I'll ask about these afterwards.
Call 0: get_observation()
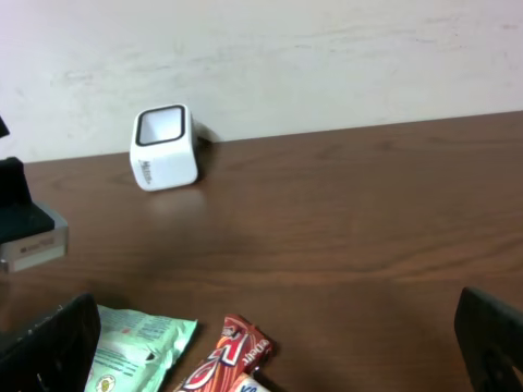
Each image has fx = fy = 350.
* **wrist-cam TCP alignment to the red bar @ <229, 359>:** left 3.0 centimetres; down 12.9 centimetres
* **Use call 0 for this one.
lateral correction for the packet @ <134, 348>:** left
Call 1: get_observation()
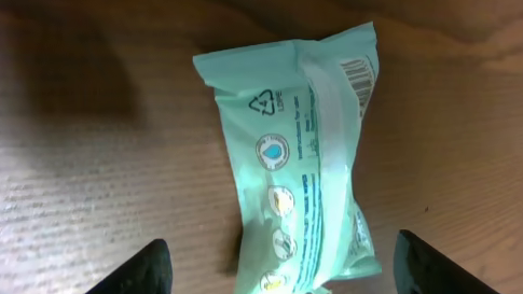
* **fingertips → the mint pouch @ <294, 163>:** 4.3 centimetres
